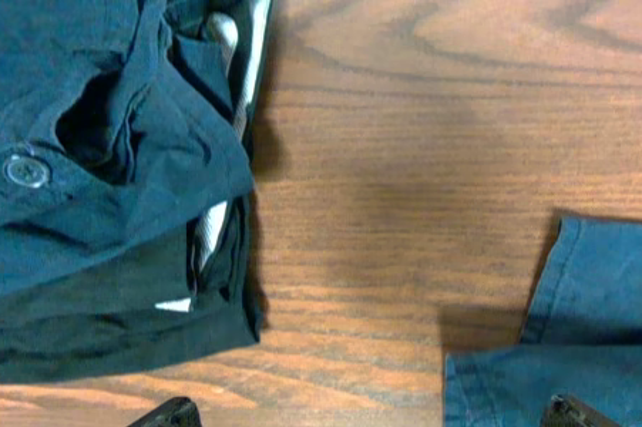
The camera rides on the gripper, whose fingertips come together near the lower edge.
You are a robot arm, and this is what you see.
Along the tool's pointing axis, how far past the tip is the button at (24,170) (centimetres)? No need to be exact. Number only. 13
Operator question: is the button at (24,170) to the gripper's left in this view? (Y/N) Y
